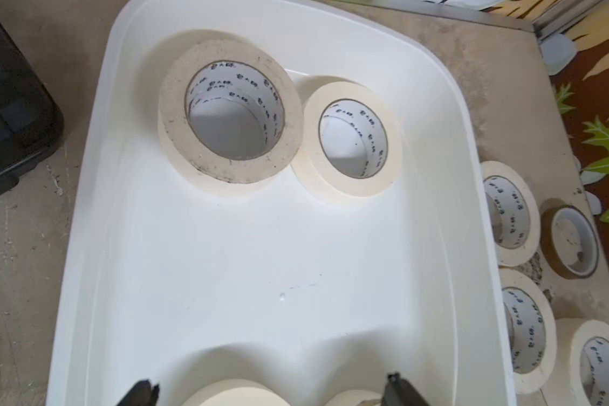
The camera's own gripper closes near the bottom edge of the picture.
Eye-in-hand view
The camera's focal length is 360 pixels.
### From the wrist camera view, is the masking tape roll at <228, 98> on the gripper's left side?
yes

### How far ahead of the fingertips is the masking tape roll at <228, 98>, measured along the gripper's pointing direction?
301 millimetres

